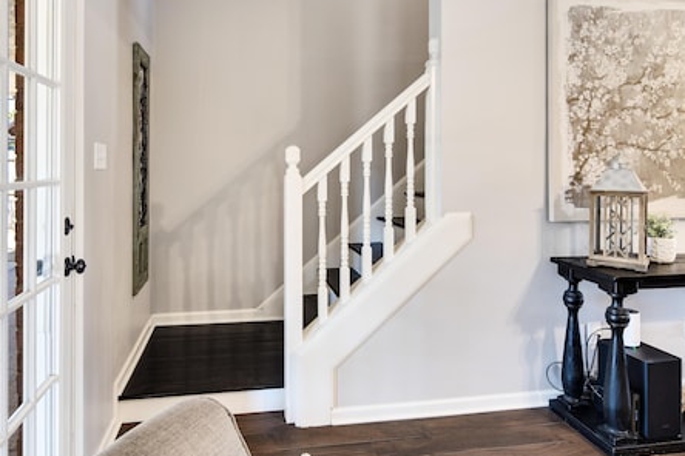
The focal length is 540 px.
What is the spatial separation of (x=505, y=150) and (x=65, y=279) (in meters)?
2.12

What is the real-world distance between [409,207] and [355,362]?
827mm

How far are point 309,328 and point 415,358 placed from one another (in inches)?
21.9

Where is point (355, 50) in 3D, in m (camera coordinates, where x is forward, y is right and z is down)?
(3.93, 0.09, -1.30)

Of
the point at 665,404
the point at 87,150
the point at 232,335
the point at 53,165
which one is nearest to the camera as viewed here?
the point at 53,165

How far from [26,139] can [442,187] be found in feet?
6.21

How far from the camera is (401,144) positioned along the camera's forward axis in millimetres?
3991

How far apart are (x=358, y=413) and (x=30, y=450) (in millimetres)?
1535

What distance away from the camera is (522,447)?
8.14 ft

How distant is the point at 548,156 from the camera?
2831mm

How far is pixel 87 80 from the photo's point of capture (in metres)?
1.98

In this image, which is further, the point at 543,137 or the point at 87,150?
the point at 543,137

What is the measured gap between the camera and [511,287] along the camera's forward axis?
9.40 feet

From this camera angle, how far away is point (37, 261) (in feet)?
5.26

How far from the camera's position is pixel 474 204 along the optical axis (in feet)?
9.19

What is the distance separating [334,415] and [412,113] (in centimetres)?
155

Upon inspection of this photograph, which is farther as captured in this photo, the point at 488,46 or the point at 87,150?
the point at 488,46

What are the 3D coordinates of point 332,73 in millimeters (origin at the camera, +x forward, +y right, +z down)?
(3912, -77, -1127)

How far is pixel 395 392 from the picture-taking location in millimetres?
2756

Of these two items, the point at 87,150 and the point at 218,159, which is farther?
the point at 218,159

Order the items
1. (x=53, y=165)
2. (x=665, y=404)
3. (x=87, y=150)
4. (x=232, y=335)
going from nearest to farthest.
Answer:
(x=53, y=165), (x=87, y=150), (x=665, y=404), (x=232, y=335)

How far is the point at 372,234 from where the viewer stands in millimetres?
3763

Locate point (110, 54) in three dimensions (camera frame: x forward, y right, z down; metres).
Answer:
(2.33, -1.02, -0.76)
